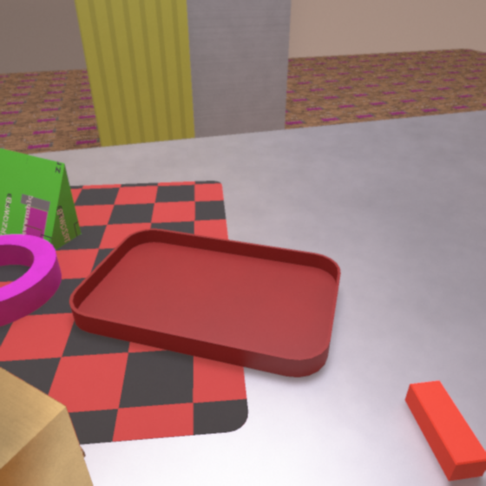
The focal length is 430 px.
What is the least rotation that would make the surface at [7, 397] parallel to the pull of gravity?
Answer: 90 deg.
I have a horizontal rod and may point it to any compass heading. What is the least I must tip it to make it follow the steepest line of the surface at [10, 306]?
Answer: 90 deg.
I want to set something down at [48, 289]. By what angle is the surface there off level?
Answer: 90 deg.
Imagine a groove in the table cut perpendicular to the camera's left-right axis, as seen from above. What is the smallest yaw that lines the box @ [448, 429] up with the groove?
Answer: 8 deg.
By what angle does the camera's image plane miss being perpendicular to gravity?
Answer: 57 deg.
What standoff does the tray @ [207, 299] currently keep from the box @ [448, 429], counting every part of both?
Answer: 5.8 cm.
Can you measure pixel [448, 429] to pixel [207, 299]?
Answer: 20.5 cm.
